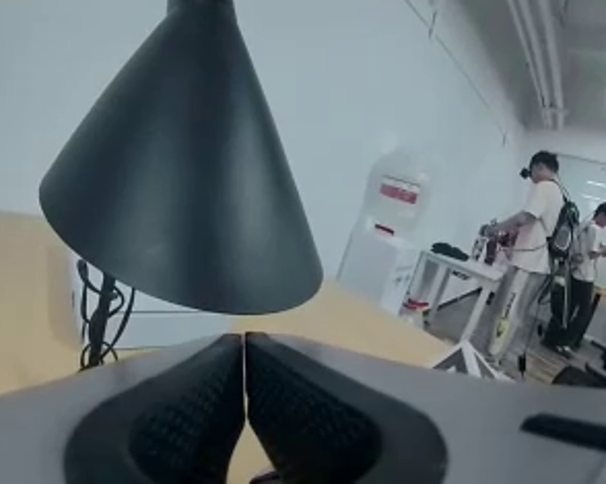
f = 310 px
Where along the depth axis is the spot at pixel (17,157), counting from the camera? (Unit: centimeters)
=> About 56.2 centimeters.
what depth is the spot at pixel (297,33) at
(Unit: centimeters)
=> About 99.1 centimeters from the camera.
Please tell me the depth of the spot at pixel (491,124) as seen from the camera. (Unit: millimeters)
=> The camera is 2824 millimeters from the spot at pixel (491,124).
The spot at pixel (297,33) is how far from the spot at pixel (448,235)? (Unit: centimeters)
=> It's about 233.9 centimeters.
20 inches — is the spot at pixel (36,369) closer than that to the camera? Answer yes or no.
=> yes
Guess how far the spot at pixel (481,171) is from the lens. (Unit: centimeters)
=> About 294.8 centimeters from the camera.
